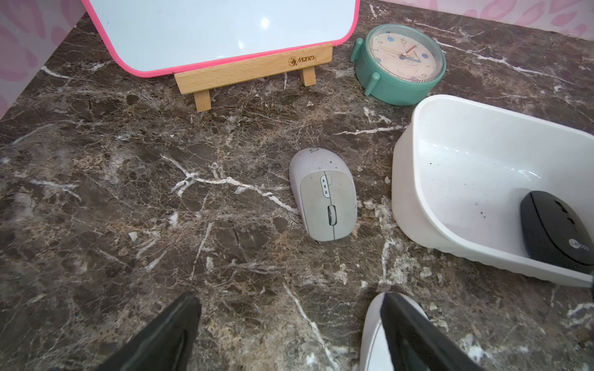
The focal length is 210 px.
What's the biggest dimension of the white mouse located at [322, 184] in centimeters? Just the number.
9.8
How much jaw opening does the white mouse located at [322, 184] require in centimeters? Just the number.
6.3
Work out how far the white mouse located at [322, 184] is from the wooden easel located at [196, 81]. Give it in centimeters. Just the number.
17.1
